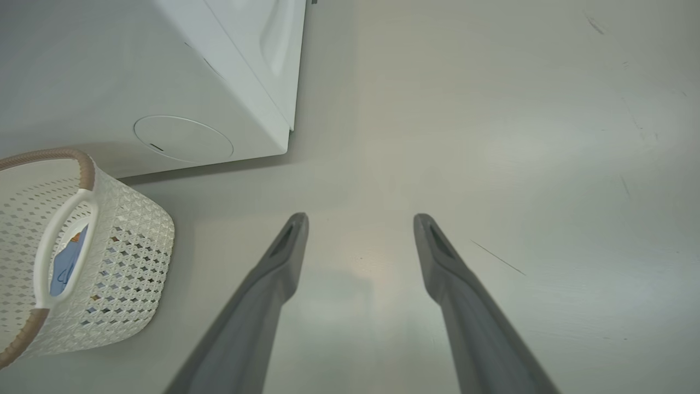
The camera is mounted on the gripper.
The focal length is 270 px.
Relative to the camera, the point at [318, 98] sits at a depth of 18.1 in.
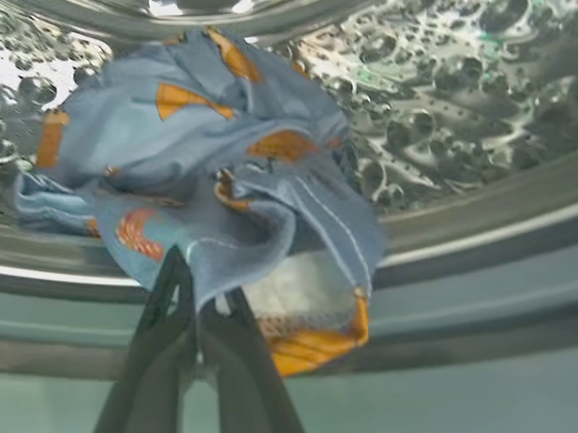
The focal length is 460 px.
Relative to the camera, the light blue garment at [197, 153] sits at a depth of 7.0 in.
